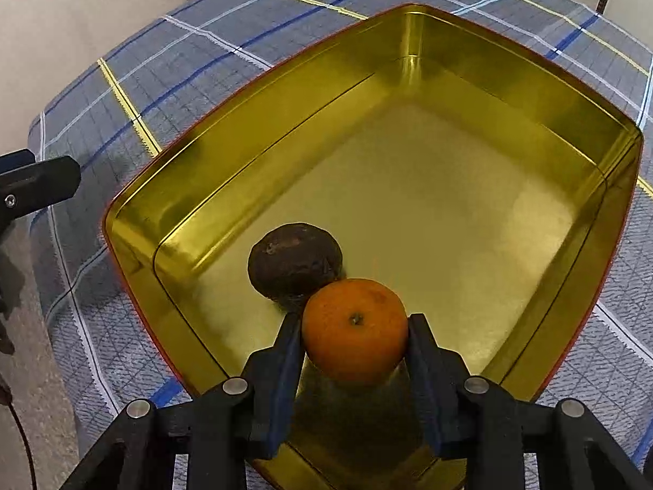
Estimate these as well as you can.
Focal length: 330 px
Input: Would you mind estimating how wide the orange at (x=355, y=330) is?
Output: 35 mm
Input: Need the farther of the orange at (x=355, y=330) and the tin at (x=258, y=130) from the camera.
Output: the tin
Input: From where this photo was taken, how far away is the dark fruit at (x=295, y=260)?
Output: 127 mm
